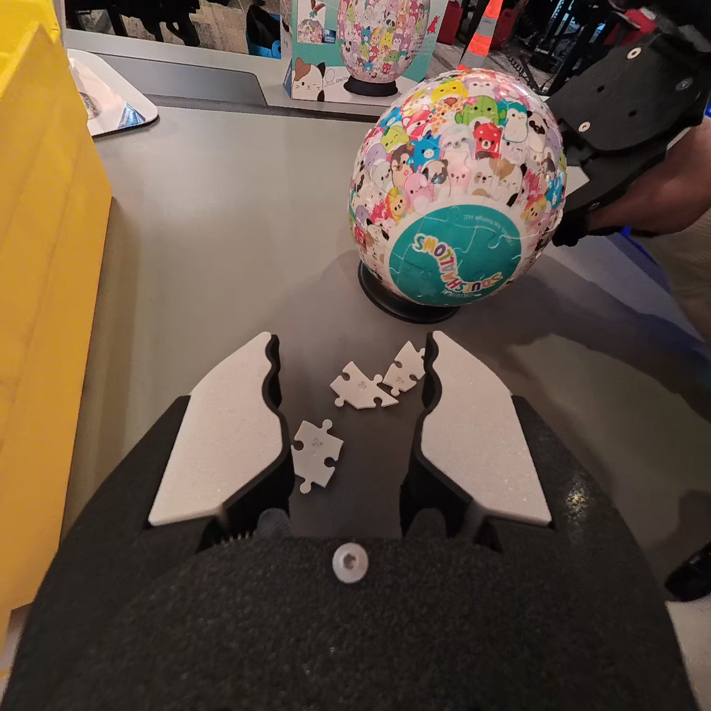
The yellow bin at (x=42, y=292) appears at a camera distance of 128 millimetres.
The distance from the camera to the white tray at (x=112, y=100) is 288 millimetres.
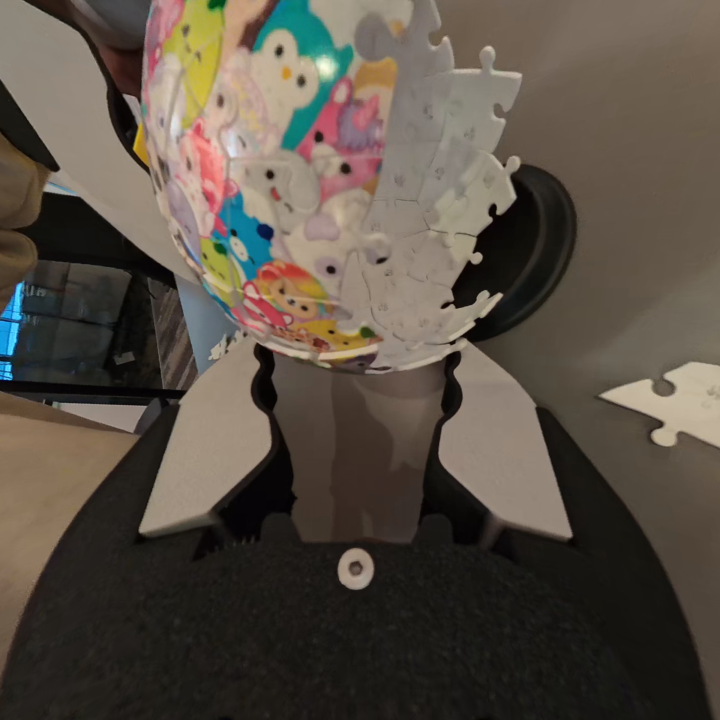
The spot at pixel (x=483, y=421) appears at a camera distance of 83 millimetres.
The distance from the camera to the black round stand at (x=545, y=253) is 123 millimetres.
